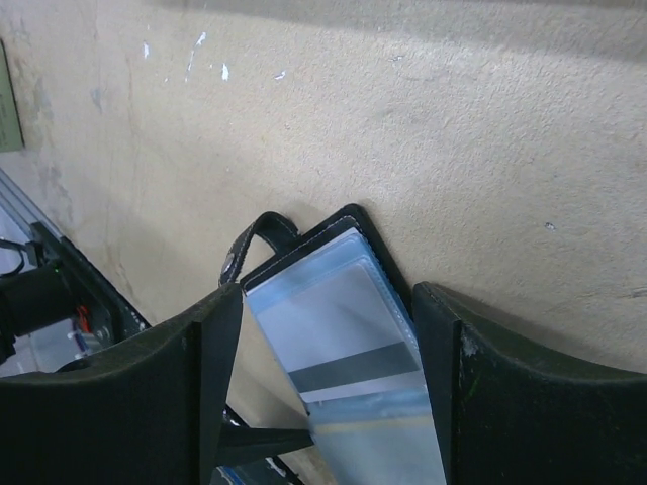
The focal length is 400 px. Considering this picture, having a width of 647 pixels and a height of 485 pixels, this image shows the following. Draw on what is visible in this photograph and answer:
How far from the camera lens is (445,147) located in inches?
5.05

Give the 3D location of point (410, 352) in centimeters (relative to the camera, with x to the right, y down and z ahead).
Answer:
(3.1, 4.0, 15.3)

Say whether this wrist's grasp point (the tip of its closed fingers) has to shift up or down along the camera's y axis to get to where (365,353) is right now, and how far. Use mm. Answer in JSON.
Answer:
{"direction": "down", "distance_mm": 29}

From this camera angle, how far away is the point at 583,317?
0.117 metres

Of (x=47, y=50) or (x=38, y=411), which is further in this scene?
(x=47, y=50)

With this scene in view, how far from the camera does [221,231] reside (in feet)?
0.746

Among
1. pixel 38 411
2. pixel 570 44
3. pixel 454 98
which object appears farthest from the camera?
pixel 454 98

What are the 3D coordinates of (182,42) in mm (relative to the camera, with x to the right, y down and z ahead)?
(-74, -103, 198)

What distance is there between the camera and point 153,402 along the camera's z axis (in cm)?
7.6

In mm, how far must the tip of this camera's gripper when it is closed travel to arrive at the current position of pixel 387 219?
35

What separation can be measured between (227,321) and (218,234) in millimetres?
112

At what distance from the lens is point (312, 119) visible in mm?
160

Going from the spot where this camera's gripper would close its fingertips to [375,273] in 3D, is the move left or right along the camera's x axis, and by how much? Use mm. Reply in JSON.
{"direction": "right", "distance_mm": 18}

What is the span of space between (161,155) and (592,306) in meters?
0.235

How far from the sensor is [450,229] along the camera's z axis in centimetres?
13.6

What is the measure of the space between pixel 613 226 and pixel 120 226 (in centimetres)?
32.9

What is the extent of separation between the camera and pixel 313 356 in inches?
7.59

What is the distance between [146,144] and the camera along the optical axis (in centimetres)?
25.3

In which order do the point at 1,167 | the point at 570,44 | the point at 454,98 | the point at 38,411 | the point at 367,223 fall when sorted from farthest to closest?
the point at 1,167 → the point at 367,223 → the point at 454,98 → the point at 570,44 → the point at 38,411

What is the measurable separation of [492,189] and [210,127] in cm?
14.5

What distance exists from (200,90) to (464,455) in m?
0.194

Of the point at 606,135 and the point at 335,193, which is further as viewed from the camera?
the point at 335,193

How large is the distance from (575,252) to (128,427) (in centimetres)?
11.8

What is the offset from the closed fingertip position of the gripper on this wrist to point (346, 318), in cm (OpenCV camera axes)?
(0.8, 1.4, 2.0)

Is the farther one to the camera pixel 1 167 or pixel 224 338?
pixel 1 167

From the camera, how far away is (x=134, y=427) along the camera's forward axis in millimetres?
69

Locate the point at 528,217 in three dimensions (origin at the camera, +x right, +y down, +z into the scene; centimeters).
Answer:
(6.0, -0.9, 11.9)
